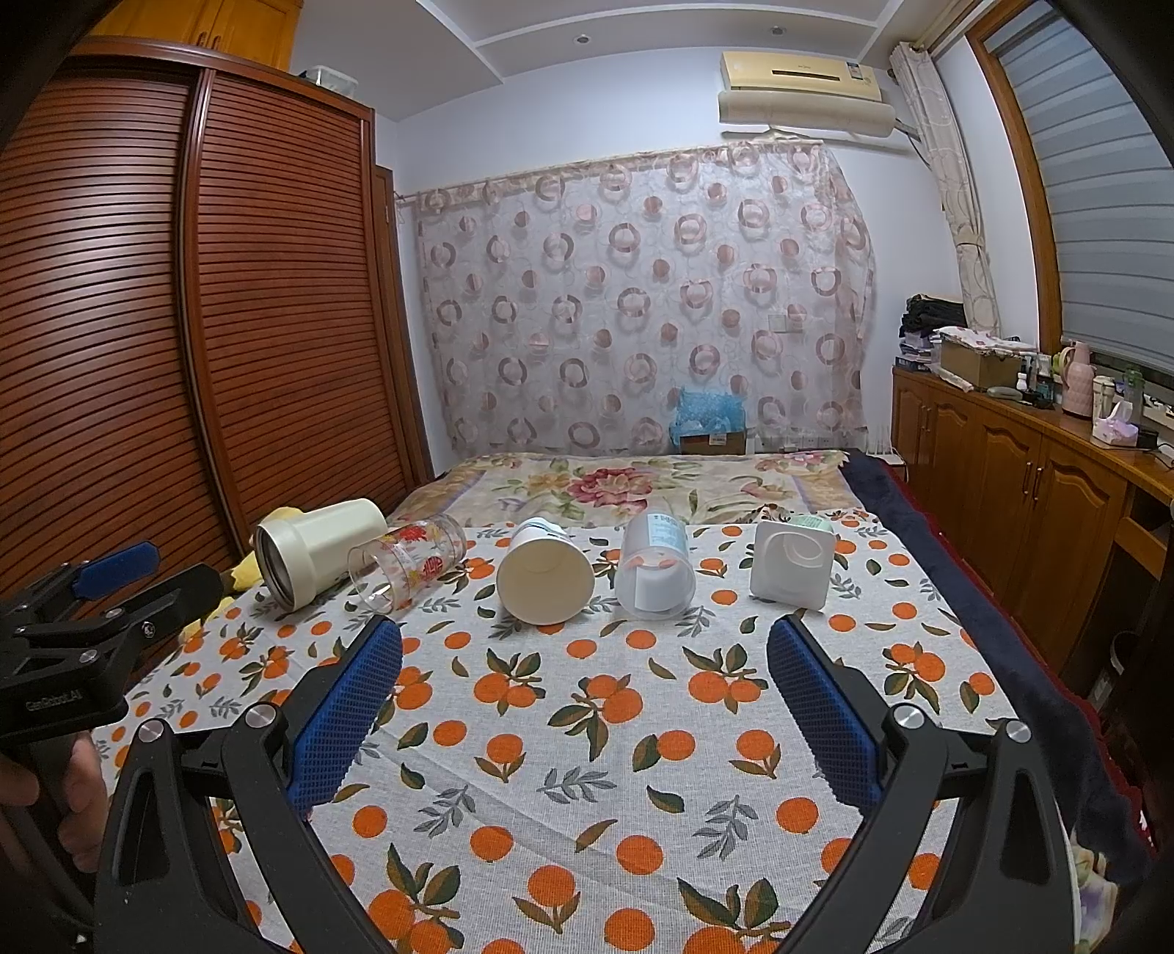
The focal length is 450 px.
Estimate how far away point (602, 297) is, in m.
2.02
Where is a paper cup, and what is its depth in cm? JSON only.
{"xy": [544, 574], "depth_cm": 32.1}
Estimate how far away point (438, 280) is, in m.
2.12
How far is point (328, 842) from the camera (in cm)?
15.2
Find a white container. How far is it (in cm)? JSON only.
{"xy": [792, 551], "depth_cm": 30.4}
